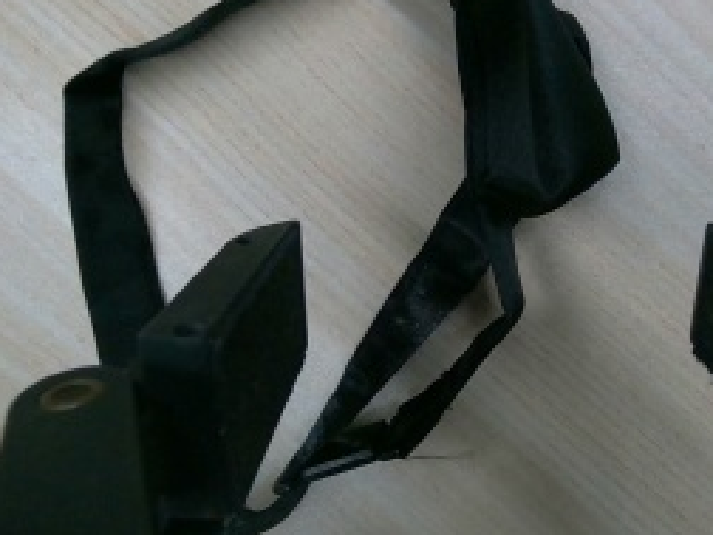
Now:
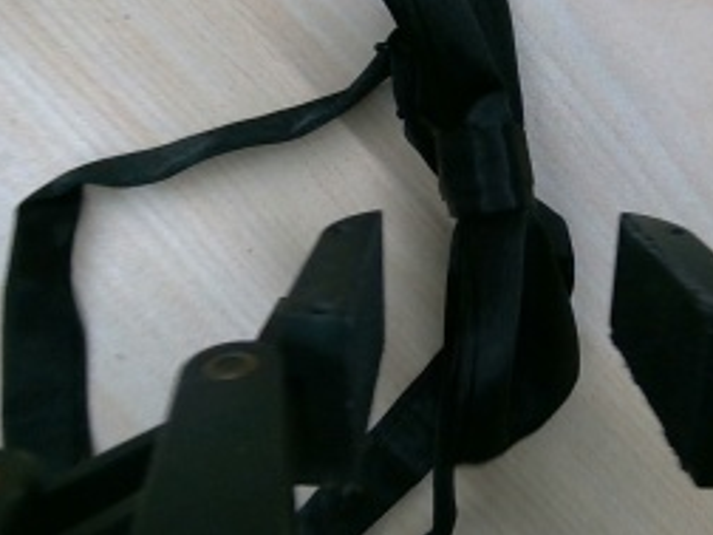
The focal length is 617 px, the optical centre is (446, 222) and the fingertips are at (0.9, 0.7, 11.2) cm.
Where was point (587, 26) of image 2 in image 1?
out of view
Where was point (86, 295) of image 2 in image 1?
[143, 177]
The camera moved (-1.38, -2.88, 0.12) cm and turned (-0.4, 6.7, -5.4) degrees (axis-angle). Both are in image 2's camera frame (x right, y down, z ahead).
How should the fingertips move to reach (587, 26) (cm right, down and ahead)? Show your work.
Match in image 1: out of view, so can't triangulate
Depth ≈ 13.9 cm
Right of the camera = (x - centre x) * depth / focal length = (587 - 446) * 13.9 / 617 = 3.2 cm
Down from the camera = (y - centre y) * depth / focal length = (26 - 222) * 13.9 / 617 = -4.4 cm
From the fingertips = (right, down, depth) - fingertips = (3.2, -4.4, 13.9) - (0.9, 0.7, 11.2) = (2.3, -5.1, 2.7) cm
If I closed now, would that point be between the fingertips? no
